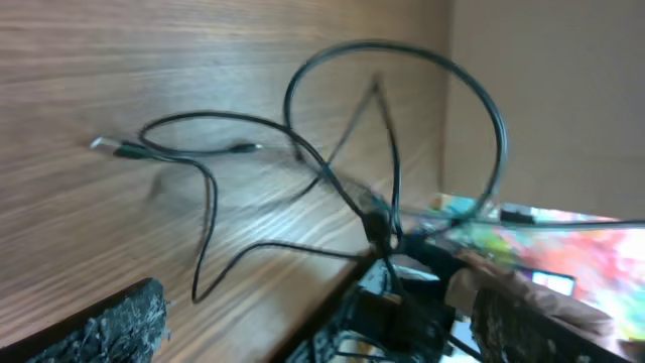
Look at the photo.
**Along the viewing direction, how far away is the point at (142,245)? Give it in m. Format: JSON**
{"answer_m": 0.240}

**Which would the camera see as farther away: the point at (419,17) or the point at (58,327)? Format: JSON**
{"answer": "point at (419,17)"}

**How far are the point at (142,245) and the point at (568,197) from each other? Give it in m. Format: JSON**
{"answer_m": 0.856}

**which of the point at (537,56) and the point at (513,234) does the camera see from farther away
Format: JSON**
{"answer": "point at (513,234)"}

